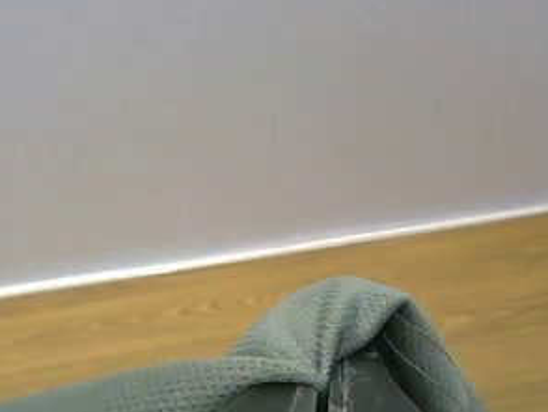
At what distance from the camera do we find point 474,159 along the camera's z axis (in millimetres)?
784

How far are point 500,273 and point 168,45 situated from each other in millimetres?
407

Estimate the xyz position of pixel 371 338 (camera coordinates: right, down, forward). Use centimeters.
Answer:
(1.6, 2.2, 12.0)

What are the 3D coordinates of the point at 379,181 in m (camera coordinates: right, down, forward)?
(0.117, -0.026, 0.809)

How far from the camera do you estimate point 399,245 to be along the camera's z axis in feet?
2.703

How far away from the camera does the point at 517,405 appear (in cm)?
65.1

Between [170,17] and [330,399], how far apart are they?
626 mm

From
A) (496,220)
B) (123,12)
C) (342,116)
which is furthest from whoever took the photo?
(496,220)

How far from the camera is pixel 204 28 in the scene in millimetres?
692

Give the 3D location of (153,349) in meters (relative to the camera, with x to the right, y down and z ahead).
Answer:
(-0.125, 0.152, 0.792)

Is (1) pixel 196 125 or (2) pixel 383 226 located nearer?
(1) pixel 196 125

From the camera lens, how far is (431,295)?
76.3 centimetres

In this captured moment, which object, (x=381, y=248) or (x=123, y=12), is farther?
(x=381, y=248)

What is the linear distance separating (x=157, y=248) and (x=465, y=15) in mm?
444

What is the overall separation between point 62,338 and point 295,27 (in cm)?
42.3

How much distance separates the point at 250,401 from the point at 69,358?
0.754 m

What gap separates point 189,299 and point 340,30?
0.340 metres

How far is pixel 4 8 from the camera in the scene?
686mm

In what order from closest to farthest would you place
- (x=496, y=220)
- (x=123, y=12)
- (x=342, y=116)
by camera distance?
(x=123, y=12)
(x=342, y=116)
(x=496, y=220)

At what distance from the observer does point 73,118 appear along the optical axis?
0.767 meters

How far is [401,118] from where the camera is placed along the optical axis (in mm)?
751

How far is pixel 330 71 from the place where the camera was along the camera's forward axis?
71.7 centimetres

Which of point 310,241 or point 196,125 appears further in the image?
point 310,241
